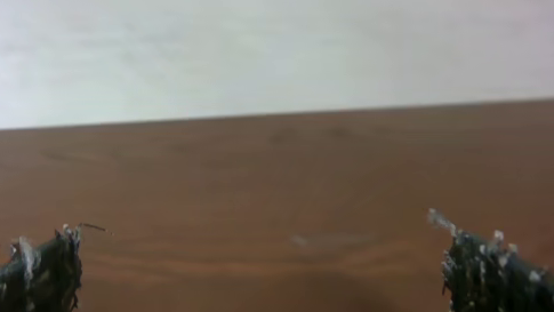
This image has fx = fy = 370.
Please tell me the depth of point <351, 238> as seen from the camera. Give it in metres.
0.370
What's the z-distance of point <452, 68> from the camera? Give it in metres.
0.604
Between point <94, 188> and point <291, 113>, which is at greater depth?
point <291, 113>
Not the pixel distance, the real one: how far is point <150, 247> from point <30, 132>? Give it in metres.
0.415
What distance separates point <128, 109> from point <291, 113>? Give it in metres.
0.283
Could you estimate how far point <30, 132> is from the camera? Give it in metres.
0.616
